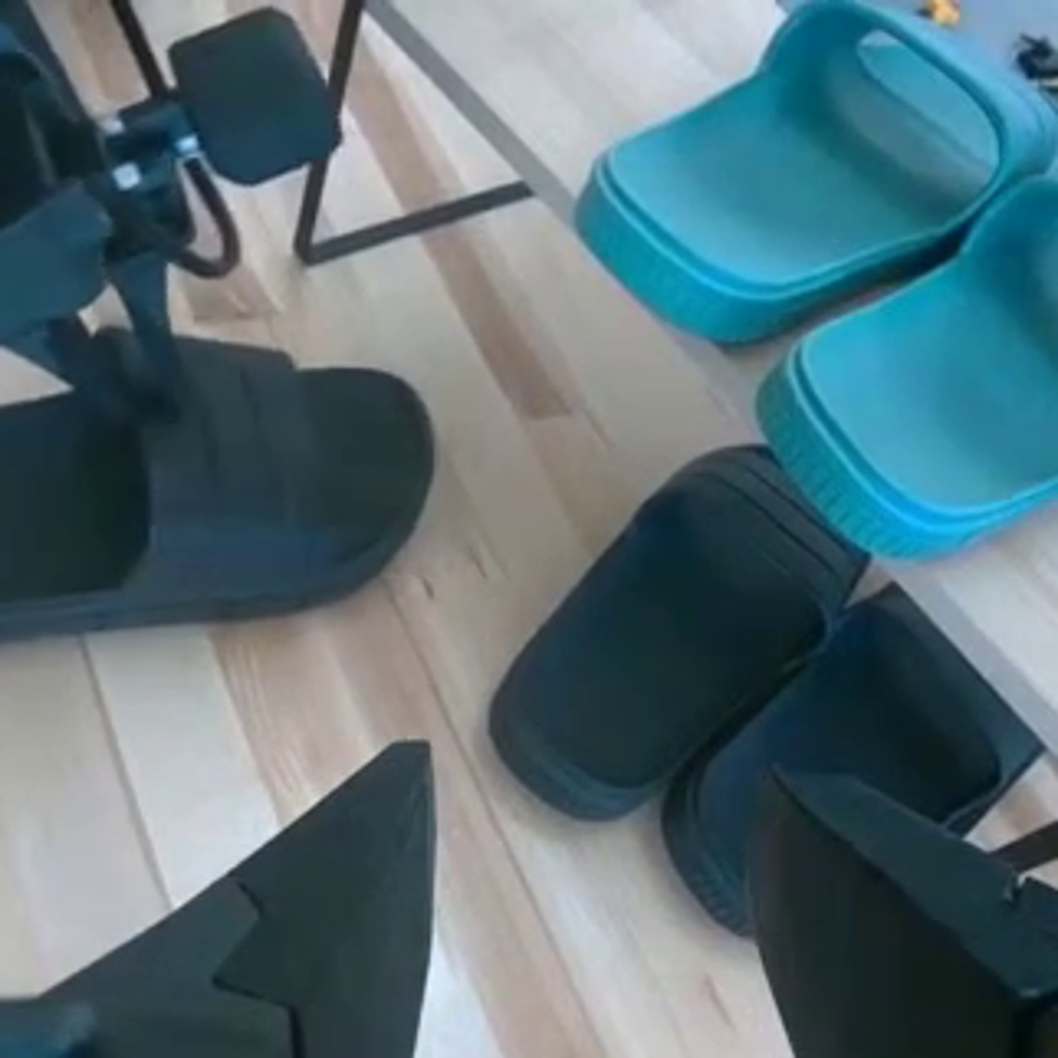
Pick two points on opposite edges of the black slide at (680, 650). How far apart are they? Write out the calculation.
Actual span ≈ 8.6 cm
Endpoints: (596, 567), (745, 715)
Span in pixels = √((745 - 596)² + (715 - 567)²) = 210 px
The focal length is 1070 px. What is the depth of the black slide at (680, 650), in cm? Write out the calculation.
Distance = focal length · actual span / span in pixels = 1070 · 8.6 / 210 = 43.8 cm
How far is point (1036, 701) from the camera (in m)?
0.324
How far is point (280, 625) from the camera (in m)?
0.424
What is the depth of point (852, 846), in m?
0.080
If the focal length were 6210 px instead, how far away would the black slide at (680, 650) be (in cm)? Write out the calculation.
Distance = focal length · actual span / span in pixels = 6210 · 8.6 / 210 = 254.3 cm
